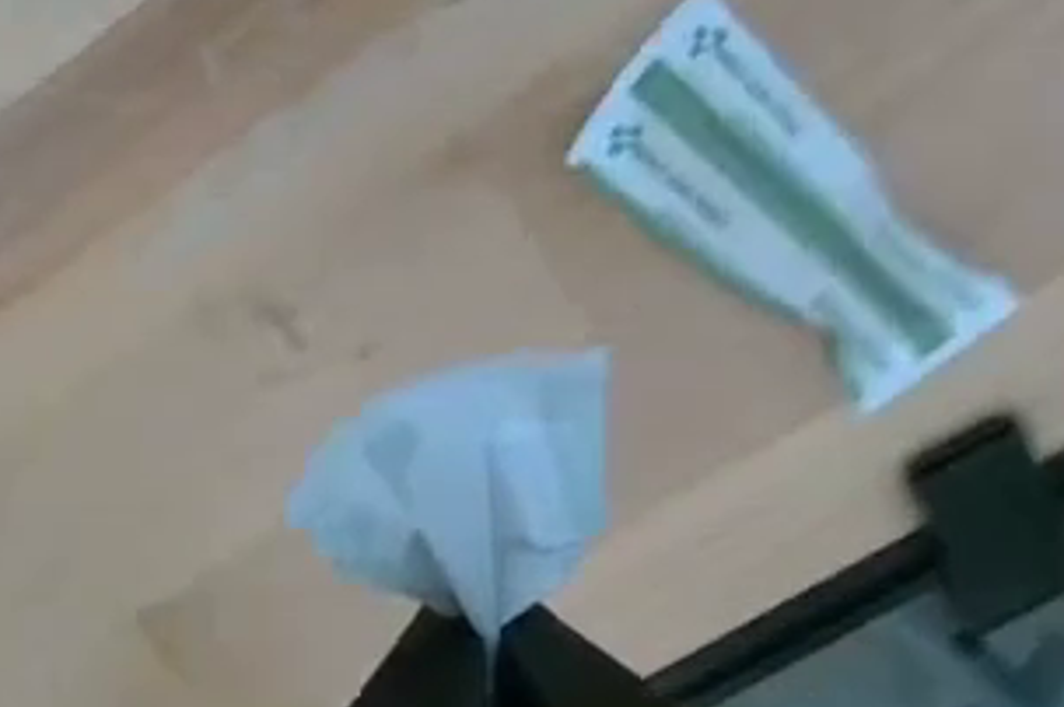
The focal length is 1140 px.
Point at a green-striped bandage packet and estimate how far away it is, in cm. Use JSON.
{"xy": [715, 148], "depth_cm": 18.7}
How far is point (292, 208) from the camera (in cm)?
18.7
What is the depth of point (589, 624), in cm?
24.7
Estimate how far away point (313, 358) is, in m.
0.203
